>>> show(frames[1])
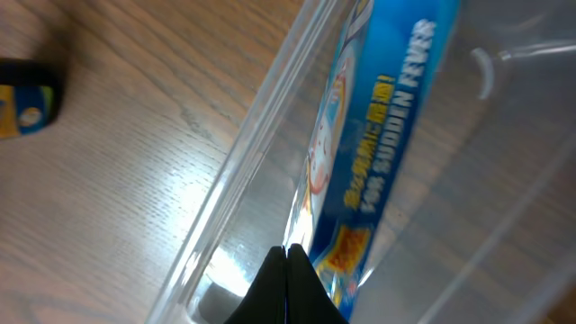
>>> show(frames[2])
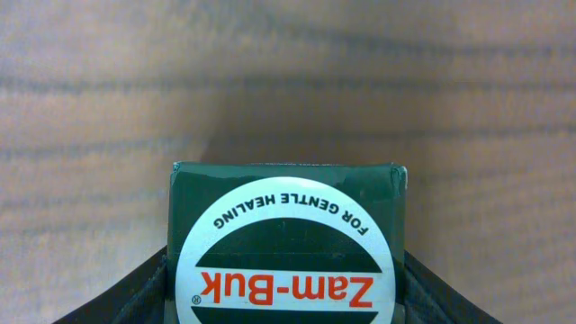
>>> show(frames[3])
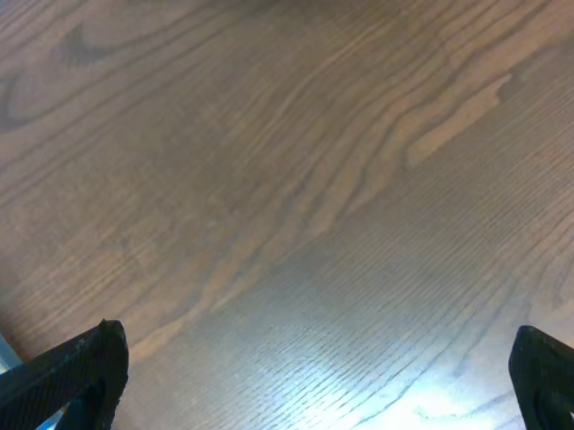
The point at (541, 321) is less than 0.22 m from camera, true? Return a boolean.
false
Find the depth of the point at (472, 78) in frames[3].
Somewhere near 0.334 m.
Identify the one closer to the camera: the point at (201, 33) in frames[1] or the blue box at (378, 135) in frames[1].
Pretty sure it's the blue box at (378, 135) in frames[1].
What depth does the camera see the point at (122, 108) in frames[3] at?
Around 0.370 m.
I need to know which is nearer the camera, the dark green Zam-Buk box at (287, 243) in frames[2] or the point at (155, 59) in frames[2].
The dark green Zam-Buk box at (287, 243) in frames[2].
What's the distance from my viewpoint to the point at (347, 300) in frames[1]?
Depth: 0.102 m.
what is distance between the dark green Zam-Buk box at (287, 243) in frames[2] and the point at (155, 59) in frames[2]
I get 0.076 m.
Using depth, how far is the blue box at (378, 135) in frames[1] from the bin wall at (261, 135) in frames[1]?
~0.125 m
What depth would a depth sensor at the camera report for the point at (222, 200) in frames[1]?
Somewhere near 0.219 m.
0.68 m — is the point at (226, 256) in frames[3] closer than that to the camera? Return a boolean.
true
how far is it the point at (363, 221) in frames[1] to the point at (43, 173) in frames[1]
They're about 0.249 m apart.
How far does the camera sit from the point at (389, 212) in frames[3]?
Depth: 0.346 m.
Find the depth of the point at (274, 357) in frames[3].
Looks like 0.363 m.
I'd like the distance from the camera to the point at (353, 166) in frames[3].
0.348 m.
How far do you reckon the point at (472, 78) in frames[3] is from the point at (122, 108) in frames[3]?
Roughly 0.321 m.
